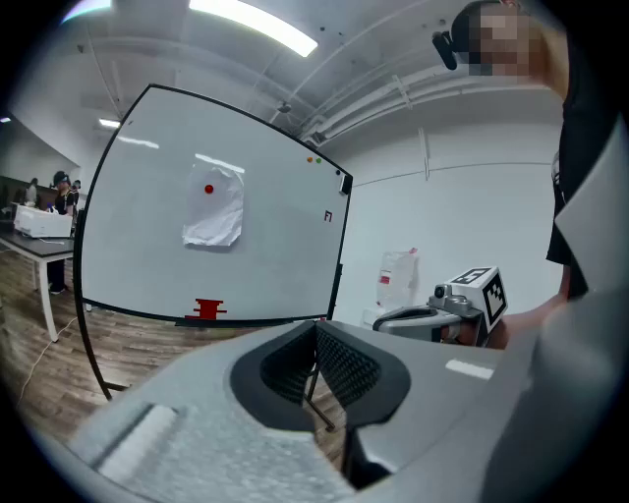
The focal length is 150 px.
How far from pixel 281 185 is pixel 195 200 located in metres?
0.357

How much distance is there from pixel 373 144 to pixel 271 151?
1.701 meters

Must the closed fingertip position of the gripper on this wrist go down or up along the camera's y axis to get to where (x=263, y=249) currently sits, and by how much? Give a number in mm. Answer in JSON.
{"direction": "up", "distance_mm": 53}

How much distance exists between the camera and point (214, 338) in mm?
1458

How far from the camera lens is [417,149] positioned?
119.3 centimetres

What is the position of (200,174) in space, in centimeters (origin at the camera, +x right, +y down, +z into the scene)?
(-41.6, -27.3, 42.7)

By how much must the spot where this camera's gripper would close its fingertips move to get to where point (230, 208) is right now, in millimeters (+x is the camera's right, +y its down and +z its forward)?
(-317, -202, 385)

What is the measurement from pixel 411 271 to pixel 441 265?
10.61 inches

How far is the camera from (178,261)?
1.342 feet

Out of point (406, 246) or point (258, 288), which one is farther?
point (406, 246)

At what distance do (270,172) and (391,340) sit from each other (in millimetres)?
687

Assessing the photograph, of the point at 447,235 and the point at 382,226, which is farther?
the point at 382,226

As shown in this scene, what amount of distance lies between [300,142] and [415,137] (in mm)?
1473

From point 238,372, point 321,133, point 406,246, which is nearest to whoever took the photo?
point 238,372

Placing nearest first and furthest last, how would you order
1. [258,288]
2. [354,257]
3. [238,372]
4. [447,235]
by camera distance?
[238,372] → [258,288] → [447,235] → [354,257]

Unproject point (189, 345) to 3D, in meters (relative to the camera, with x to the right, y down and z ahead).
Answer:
(-1.425, 1.101, 1.207)

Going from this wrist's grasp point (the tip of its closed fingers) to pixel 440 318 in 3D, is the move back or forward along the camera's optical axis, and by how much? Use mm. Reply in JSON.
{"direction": "forward", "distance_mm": 24}

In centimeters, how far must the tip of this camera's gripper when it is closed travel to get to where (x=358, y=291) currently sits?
147.9

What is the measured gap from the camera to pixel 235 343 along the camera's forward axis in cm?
6.8

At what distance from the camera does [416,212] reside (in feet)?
3.834

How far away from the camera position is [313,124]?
1.804m

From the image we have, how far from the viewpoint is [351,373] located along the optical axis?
0.062 m

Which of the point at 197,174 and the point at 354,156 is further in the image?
the point at 354,156

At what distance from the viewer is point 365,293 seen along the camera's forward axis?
1404 mm

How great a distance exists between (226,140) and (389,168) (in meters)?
1.599

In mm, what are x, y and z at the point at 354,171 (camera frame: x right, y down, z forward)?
(533, -1037, 1808)

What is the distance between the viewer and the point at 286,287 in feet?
2.211
